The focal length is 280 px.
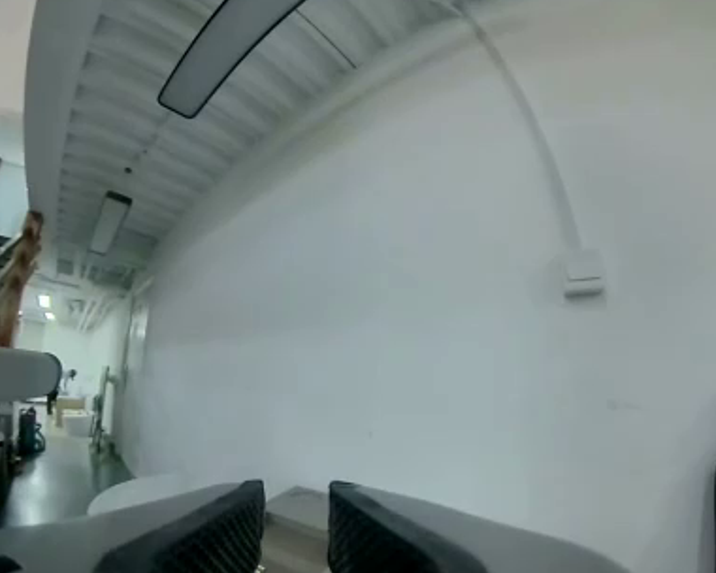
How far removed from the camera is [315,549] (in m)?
0.411

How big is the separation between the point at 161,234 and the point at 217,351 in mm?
2183

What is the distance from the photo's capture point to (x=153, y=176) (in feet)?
6.093

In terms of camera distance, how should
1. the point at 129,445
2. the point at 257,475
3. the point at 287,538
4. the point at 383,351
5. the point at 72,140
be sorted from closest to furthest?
the point at 287,538, the point at 383,351, the point at 257,475, the point at 72,140, the point at 129,445

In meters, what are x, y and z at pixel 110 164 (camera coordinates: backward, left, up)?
(-1.613, 1.800, 1.017)

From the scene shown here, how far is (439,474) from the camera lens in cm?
58.3

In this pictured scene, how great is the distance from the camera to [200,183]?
206.1cm

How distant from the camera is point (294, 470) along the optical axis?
80.3cm

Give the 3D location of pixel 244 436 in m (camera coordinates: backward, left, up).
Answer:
(-0.990, 0.456, -0.612)

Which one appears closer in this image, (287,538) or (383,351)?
(287,538)

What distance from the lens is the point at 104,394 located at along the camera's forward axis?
8.180 ft

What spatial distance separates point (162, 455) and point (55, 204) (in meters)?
2.492

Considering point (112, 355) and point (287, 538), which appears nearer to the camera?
point (287, 538)

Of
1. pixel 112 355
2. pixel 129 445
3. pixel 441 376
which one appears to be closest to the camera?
pixel 441 376

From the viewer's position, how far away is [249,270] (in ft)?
4.339

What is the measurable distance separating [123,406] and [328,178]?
306.7cm

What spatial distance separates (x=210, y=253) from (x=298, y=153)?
0.847 meters

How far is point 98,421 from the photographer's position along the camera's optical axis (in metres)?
2.292

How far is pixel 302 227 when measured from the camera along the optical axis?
117.5cm

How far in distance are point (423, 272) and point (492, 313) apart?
0.220m

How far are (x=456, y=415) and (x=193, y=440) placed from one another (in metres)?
1.353

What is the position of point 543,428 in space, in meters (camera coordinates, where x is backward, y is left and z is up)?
(-0.512, -0.401, -0.277)

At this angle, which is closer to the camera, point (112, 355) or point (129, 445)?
point (129, 445)
